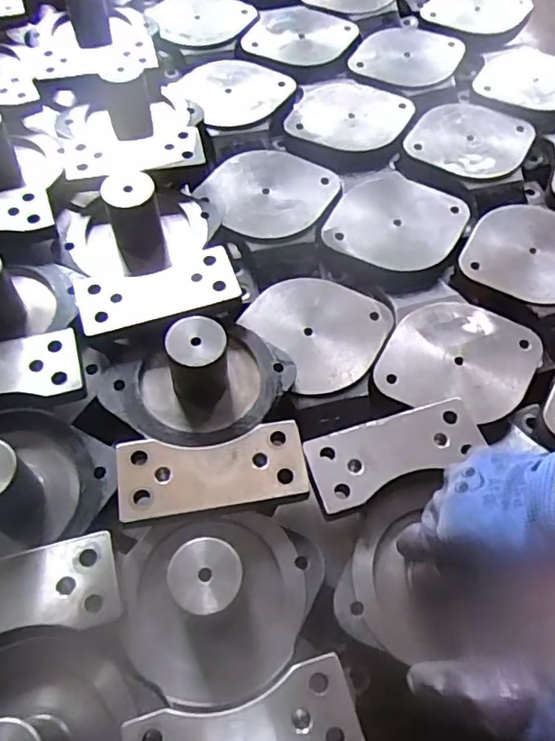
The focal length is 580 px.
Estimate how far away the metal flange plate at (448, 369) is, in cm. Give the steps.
Edges: (391, 333), (526, 393)
Actual span: about 14.3 cm
Apparent span = sqrt((526 - 391)^2 + (393 - 333)^2) = 148 px
Distance = focal length * actual span / apparent span = 580 * 14.3 / 148 = 56.0 cm
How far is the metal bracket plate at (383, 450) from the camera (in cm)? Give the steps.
Edges: (313, 480), (478, 429)
Actual span: about 13.8 cm
Apparent span = sqrt((478 - 313)^2 + (480 - 429)^2) = 173 px
Distance = focal length * actual span / apparent span = 580 * 13.8 / 173 = 46.3 cm
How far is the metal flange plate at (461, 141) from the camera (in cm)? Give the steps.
Edges: (416, 123), (524, 159)
Actual span: about 14.2 cm
Apparent span = sqrt((524 - 416)^2 + (159 - 123)^2) = 114 px
Distance = focal length * actual span / apparent span = 580 * 14.2 / 114 = 72.2 cm
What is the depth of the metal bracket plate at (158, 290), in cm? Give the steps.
Edges: (78, 310), (235, 273)
Actual span: about 15.0 cm
Apparent span = sqrt((235 - 78)^2 + (310 - 273)^2) = 161 px
Distance = focal length * actual span / apparent span = 580 * 15.0 / 161 = 54.0 cm
